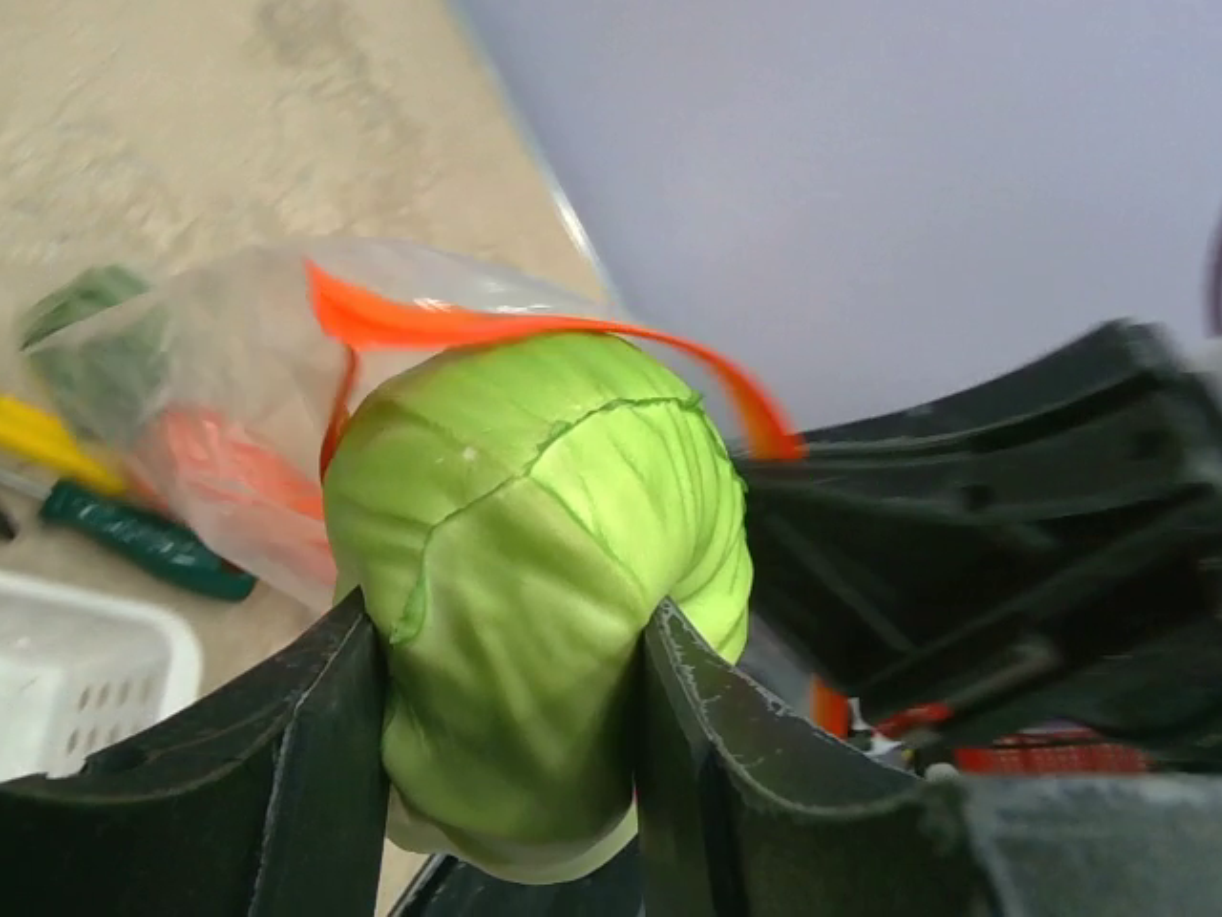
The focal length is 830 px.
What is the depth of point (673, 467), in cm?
13.2
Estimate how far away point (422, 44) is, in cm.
56.5
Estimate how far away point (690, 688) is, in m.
0.094
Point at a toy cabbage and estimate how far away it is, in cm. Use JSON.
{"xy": [543, 554], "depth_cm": 11.4}
